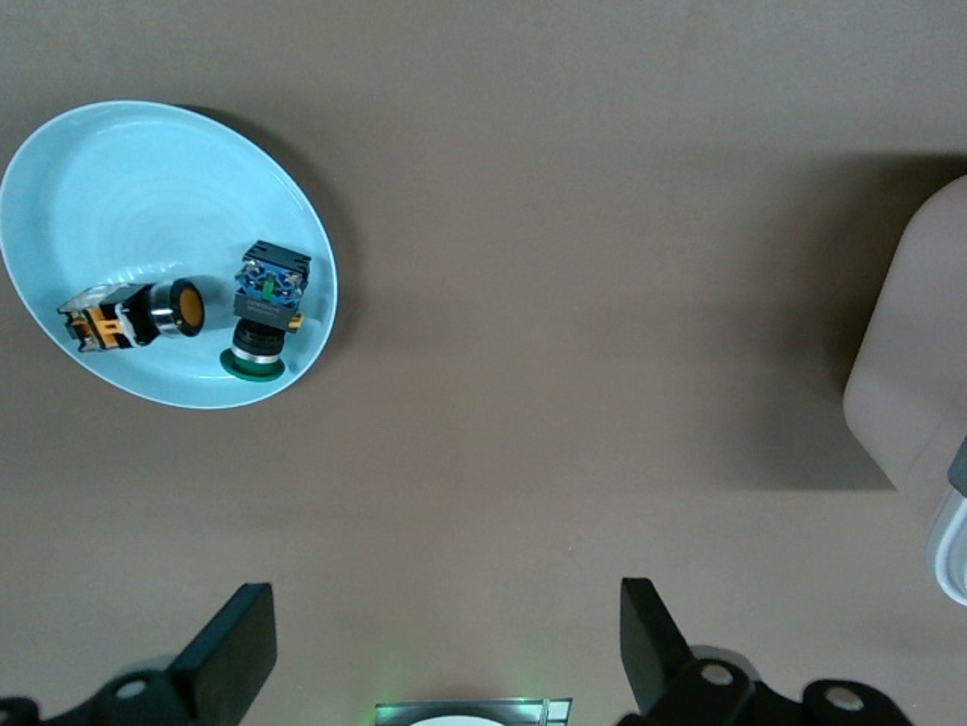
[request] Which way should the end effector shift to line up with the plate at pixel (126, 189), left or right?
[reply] left
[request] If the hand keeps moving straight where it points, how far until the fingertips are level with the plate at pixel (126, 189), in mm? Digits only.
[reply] 178
